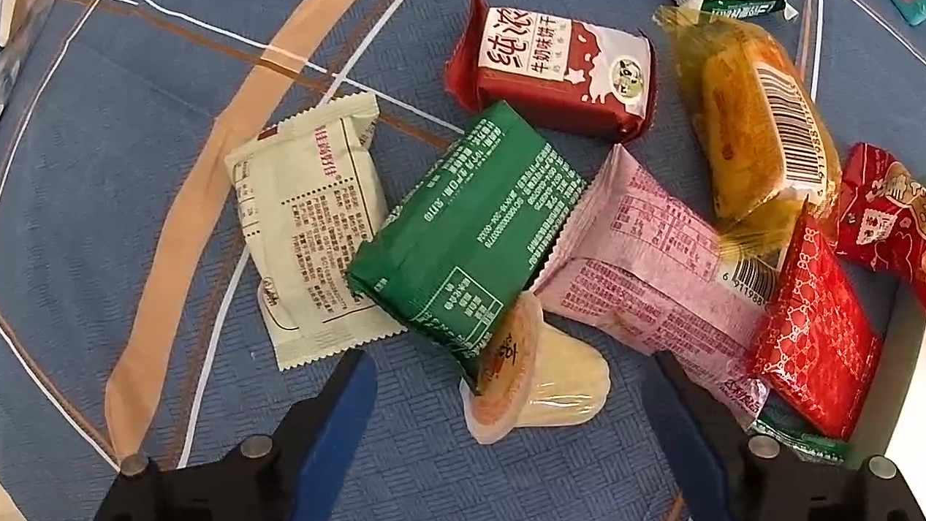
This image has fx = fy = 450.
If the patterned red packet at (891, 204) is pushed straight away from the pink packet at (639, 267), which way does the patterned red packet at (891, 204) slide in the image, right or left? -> Right
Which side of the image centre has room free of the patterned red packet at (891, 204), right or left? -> Left
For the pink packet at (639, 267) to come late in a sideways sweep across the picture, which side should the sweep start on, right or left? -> Left
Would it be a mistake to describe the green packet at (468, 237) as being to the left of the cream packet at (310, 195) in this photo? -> Yes
